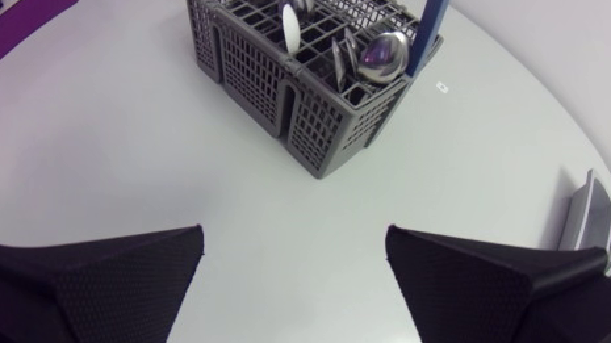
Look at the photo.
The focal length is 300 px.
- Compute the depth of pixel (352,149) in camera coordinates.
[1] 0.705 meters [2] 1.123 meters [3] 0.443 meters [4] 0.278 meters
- 4
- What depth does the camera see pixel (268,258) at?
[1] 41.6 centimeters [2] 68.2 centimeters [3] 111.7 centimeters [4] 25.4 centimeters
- 4
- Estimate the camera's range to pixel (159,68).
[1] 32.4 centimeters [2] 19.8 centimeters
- 1
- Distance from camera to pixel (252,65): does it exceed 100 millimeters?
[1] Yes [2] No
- 1
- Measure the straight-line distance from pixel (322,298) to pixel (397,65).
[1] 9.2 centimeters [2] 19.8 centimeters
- 2
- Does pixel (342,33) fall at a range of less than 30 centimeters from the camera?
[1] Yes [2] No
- 1
